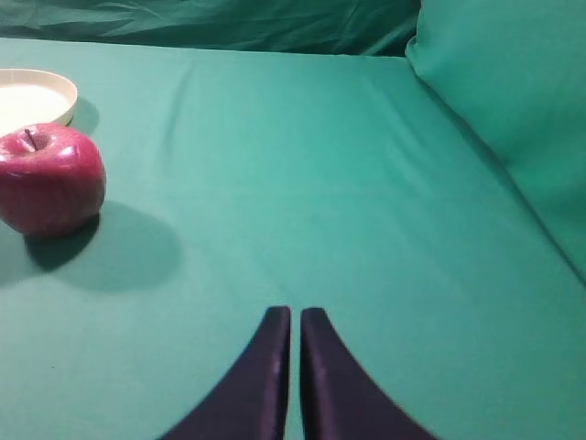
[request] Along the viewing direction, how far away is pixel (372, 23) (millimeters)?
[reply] 685 mm
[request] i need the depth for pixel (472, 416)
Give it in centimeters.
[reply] 24.7 cm
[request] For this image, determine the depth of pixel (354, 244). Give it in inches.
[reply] 13.7 in
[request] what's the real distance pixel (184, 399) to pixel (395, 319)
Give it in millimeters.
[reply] 136 mm
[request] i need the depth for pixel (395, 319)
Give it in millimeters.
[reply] 295 mm
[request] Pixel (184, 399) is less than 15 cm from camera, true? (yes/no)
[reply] no
